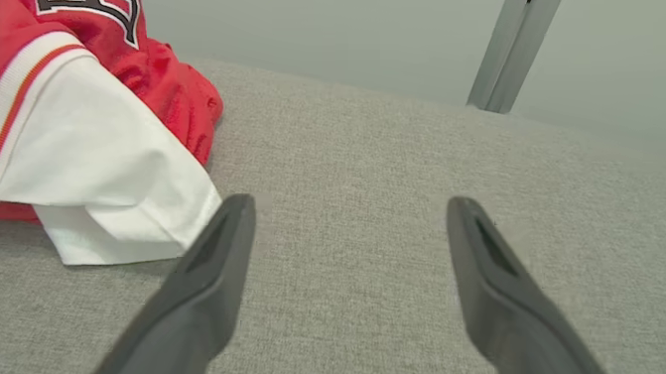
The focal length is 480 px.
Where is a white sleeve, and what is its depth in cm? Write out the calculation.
Pixel: (103, 173)
Edge pixels: (52, 241), (156, 117)
Apparent size = √((156 − 52)² + (241 − 117)²) = 162 px
Physical size ≈ 7.9 cm
Distance = focal length × physical size / apparent size = 480 × 7.9 / 162 = 23.4 cm
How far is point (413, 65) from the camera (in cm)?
75.3
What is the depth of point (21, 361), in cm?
19.3
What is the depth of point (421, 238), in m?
0.285
